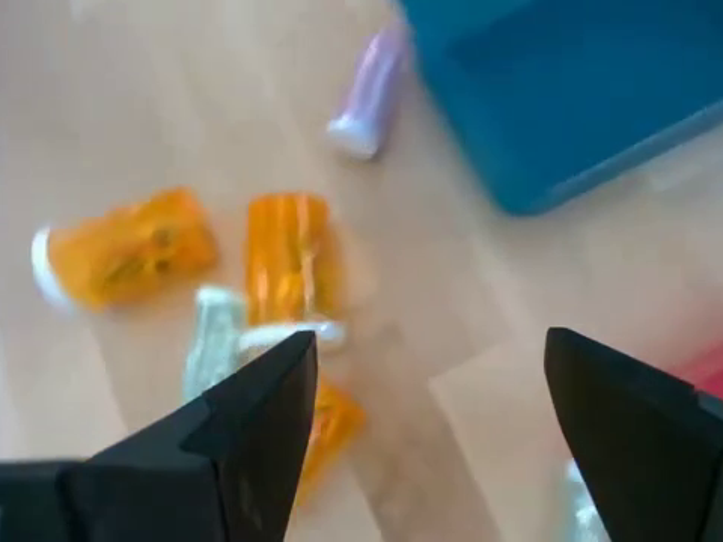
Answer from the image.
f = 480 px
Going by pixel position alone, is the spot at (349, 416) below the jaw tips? Yes
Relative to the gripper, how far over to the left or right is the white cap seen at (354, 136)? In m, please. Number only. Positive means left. +0.031
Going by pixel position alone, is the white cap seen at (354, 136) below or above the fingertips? Above
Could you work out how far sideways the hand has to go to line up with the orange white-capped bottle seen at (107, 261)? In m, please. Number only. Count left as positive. +0.143
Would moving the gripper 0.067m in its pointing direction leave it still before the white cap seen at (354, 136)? Yes
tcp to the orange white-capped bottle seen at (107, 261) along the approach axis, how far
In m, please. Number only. 0.112
